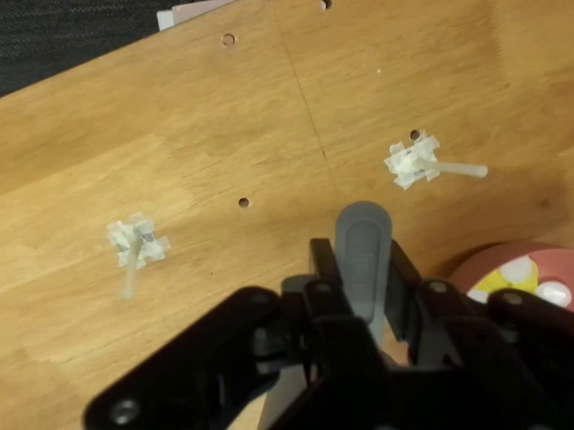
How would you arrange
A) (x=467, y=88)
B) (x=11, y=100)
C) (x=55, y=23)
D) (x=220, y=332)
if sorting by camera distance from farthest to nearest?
(x=55, y=23), (x=467, y=88), (x=11, y=100), (x=220, y=332)

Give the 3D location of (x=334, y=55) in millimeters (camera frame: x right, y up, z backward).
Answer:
(38, 127, -351)

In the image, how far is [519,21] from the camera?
1.192ft

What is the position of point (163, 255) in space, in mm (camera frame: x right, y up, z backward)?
(-110, -37, -388)

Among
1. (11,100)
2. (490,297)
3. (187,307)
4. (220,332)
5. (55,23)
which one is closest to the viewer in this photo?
(220,332)

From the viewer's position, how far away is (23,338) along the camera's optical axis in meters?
0.396

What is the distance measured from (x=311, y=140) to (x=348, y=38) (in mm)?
84

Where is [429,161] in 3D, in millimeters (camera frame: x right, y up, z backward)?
(125, 47, -392)

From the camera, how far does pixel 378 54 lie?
14.03 inches

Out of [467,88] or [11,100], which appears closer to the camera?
[11,100]

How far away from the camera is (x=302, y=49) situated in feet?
1.137

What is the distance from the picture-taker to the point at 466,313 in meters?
0.115

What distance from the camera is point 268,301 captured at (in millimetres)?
118

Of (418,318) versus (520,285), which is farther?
(520,285)

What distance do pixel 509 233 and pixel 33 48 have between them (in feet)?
3.349

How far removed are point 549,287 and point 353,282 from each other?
366 mm

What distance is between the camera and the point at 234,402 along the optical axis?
10.8 cm

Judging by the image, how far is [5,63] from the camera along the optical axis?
3.167ft

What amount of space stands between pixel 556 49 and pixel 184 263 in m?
0.366

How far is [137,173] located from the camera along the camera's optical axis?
361 millimetres

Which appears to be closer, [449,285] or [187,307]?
[449,285]

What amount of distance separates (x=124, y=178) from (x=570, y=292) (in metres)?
0.427
